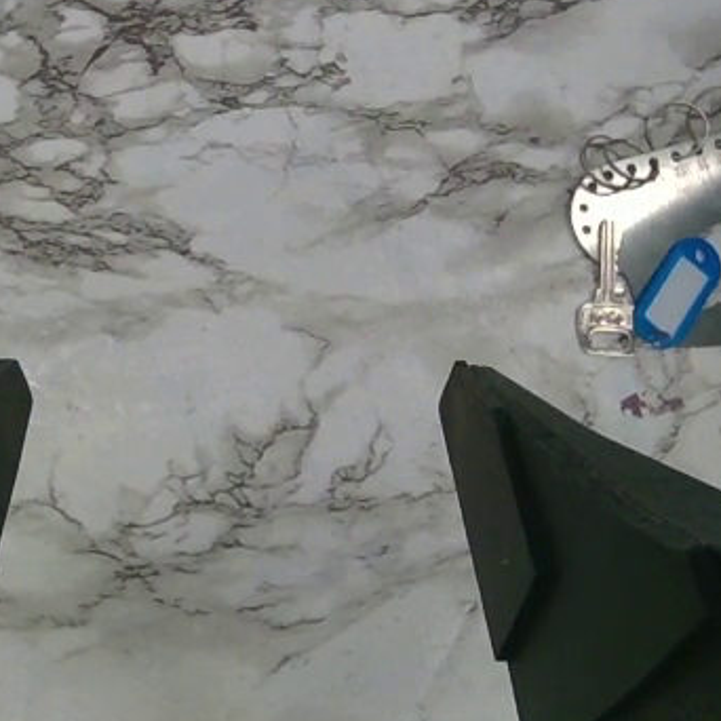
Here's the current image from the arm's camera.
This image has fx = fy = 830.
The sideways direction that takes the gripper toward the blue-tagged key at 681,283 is right.
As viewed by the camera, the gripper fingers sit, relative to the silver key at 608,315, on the left.
